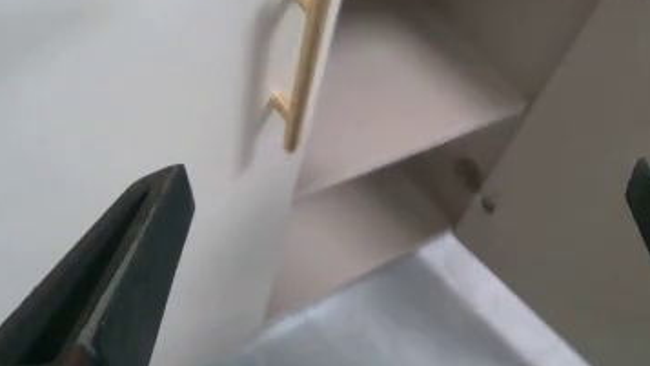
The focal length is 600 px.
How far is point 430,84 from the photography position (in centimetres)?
75.5

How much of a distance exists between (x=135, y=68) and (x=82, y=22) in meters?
0.049

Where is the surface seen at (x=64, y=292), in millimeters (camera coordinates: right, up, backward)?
(-42, -18, -99)

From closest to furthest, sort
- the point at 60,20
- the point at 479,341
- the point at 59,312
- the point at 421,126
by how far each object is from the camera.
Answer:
the point at 59,312 → the point at 60,20 → the point at 421,126 → the point at 479,341

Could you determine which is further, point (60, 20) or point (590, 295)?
point (590, 295)

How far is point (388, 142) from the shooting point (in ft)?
2.210

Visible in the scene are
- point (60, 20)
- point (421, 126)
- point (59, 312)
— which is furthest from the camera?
point (421, 126)

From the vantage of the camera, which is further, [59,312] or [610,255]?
[610,255]

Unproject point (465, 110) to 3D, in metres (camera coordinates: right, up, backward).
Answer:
(0.177, 0.092, -0.745)

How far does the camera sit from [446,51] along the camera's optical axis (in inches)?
31.70

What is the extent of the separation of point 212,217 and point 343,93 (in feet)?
0.769

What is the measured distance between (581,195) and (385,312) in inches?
14.65

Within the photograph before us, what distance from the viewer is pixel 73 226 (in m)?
0.447

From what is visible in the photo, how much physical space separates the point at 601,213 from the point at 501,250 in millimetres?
198

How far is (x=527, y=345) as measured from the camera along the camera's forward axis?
101.7 cm

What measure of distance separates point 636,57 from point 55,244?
0.604 metres

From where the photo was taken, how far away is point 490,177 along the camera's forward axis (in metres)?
0.883

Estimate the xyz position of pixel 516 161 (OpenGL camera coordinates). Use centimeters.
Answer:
(27.3, 3.1, -83.3)

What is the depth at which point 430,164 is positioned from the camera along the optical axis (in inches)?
38.66

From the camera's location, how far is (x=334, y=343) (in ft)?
3.017

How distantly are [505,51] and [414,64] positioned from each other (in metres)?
0.132

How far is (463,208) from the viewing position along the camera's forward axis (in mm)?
956

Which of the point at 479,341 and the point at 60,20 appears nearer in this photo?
the point at 60,20
